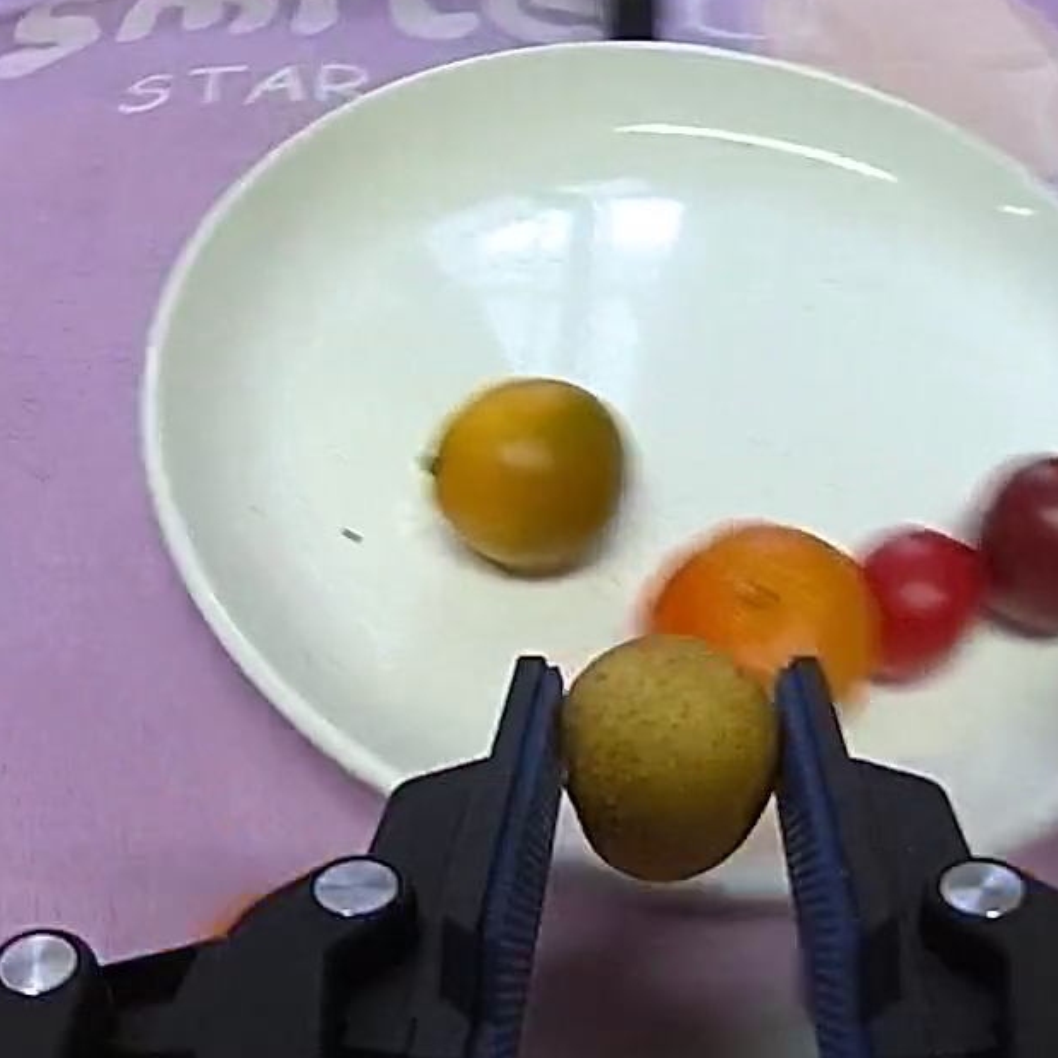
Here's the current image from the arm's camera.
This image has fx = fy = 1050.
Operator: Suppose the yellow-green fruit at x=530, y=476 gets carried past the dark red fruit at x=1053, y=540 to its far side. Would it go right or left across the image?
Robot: Right
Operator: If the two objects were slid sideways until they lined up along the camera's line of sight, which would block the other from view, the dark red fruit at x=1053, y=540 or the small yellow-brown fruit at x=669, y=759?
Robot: The small yellow-brown fruit
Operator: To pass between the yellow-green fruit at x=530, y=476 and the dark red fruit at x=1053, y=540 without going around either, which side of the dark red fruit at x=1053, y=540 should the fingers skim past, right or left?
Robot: Left
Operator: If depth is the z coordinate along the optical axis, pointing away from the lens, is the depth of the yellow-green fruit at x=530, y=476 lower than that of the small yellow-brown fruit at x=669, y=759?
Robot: No
